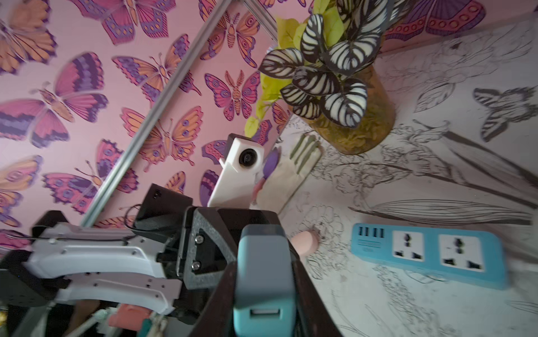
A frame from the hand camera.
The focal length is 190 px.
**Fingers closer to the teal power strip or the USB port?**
USB port

